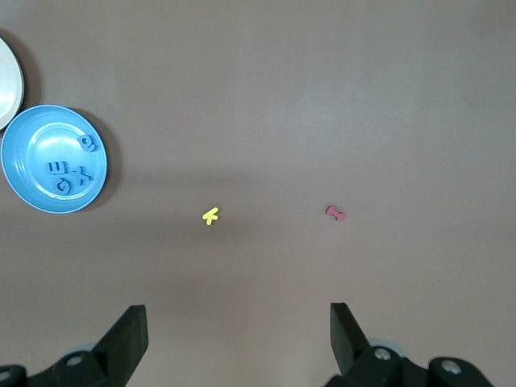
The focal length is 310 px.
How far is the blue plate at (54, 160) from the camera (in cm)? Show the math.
Physical size: about 19.8 cm
Edges: (54, 106), (54, 213)
Size in pixels = 213 - 106 = 107 px
Distance from the camera = focal length * physical size / size in pixels = 310 * 19.8 / 107 = 57.4 cm
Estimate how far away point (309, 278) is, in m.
0.608
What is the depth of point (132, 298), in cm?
63.1
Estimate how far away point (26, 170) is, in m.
0.588
